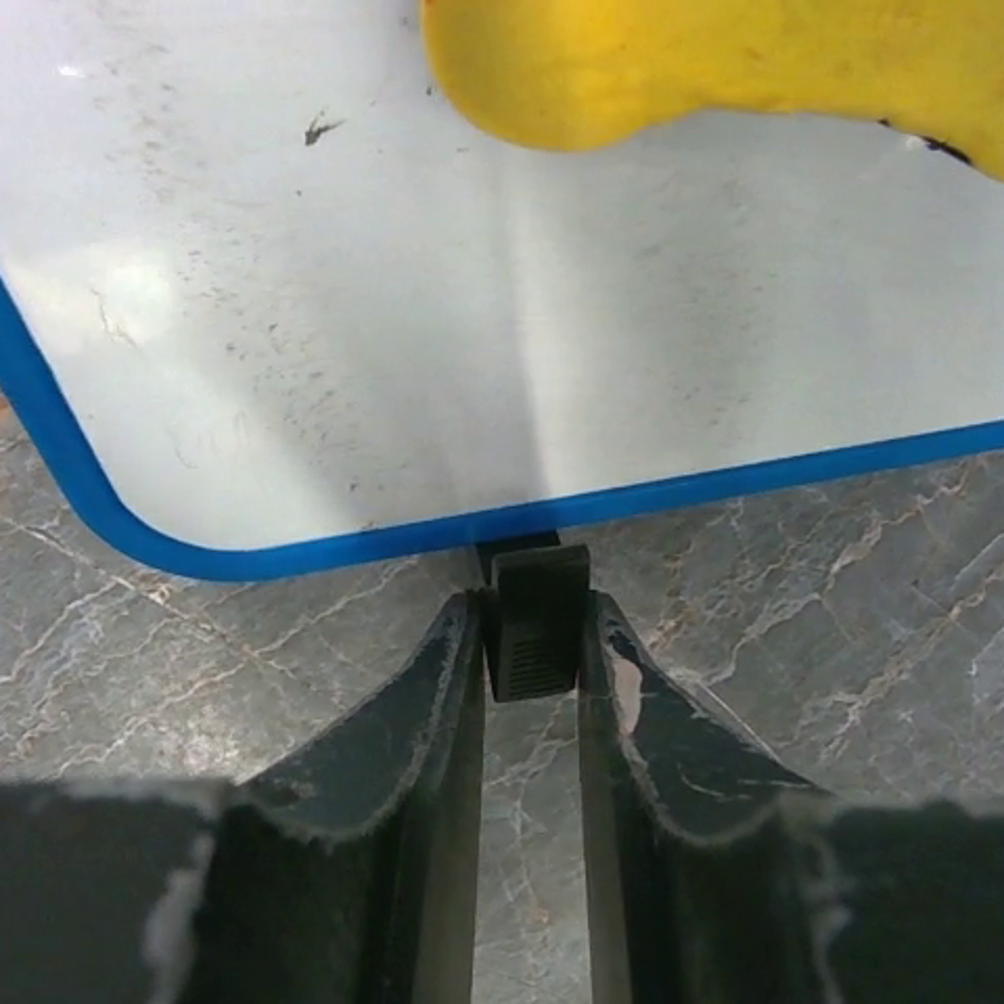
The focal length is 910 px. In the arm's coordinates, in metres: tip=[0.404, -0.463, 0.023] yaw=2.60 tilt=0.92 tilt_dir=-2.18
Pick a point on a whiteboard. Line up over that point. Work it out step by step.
Whiteboard: pixel (364, 335)
Spot straight below the gripper: (531, 617)
Offset right in the image ≈ -0.023 m
Offset up in the image ≈ 0.039 m
Image right, in the arm's axes = (cos(yaw), sin(yaw)) = (cos(2.60), sin(2.60)) = (-0.857, 0.516)
Image up, in the arm's axes = (-sin(yaw), cos(yaw)) = (-0.516, -0.857)
Move = offset right × image right + offset up × image up = -0.023 × (-0.857, 0.516) + 0.039 × (-0.516, -0.857) = (0.000, -0.045) m
Goal = tip + move = (0.404, -0.463) + (0.000, -0.045) = (0.404, -0.508) m
Distance to move = √(0.000² + (-0.045)²) = 0.045 m
Lined up before moving (within 0.02 m)? 0.045 ≥ 0.02, so no
